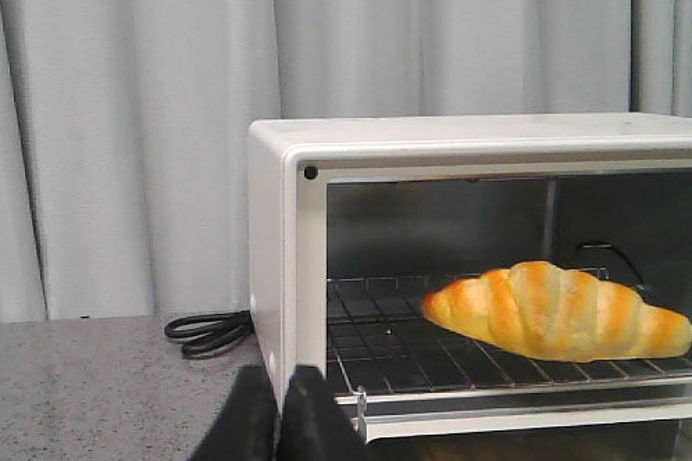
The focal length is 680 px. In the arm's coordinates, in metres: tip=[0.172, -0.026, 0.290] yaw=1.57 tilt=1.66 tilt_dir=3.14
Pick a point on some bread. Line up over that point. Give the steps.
Bread: at (535, 310)
Spot straight below the gripper: below the picture
Gap right in the picture ≈ 0.154 m
Gap up in the picture ≈ 0.265 m
Picture right, in the arm's axes = (cos(yaw), sin(yaw)) = (cos(1.57), sin(1.57)) = (0.001, 1.000)
Picture up, in the arm's axes = (-sin(yaw), cos(yaw)) = (-1.000, 0.001)
Move = gap right × picture right + gap up × picture up = 0.154 × (0.001, 1.000) + 0.265 × (-1.000, 0.001) = (-0.265, 0.154) m
Goal = tip + move = (0.172, -0.026) + (-0.265, 0.154) = (-0.093, 0.128) m
Distance to move = √((-0.265)² + 0.154²) = 0.306 m
Already lined up (within 0.02 m)? 0.306 ≥ 0.02, so no
